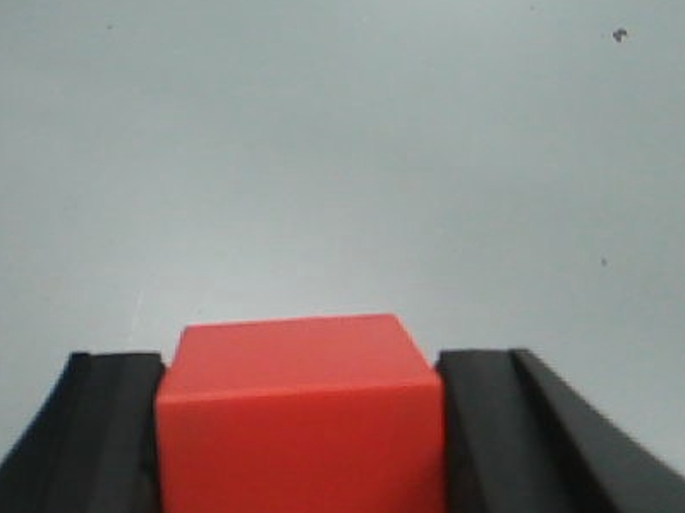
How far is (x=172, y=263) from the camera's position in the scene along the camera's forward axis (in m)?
1.13

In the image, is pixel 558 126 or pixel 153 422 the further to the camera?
pixel 558 126

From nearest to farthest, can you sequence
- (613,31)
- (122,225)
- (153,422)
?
(153,422) < (122,225) < (613,31)

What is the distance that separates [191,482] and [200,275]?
1043 millimetres

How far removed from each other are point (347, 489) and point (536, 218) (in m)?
1.16

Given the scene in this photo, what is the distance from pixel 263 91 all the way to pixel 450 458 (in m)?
1.21

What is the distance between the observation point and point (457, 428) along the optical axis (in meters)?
0.10

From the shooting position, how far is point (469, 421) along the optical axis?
0.309ft

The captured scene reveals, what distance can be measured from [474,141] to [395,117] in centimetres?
12.4

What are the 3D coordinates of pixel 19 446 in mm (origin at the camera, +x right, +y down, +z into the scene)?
(-34, 20, 90)

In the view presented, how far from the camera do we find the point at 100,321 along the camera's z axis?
1.09 m

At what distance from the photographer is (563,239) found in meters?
1.21

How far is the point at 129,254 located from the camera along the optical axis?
1129mm

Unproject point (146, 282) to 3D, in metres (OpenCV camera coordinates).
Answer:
(-0.258, 0.034, 1.113)

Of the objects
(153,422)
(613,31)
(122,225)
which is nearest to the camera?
(153,422)

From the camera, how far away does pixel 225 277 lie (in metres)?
1.13

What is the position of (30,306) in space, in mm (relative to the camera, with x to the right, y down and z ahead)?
(-405, 65, 1095)

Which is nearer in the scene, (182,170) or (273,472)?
(273,472)

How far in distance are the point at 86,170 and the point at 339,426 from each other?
1152 mm

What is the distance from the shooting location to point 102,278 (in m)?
1.11

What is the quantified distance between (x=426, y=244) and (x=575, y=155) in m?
0.27

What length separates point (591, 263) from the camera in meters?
1.19

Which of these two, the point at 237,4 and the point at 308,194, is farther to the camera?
the point at 237,4
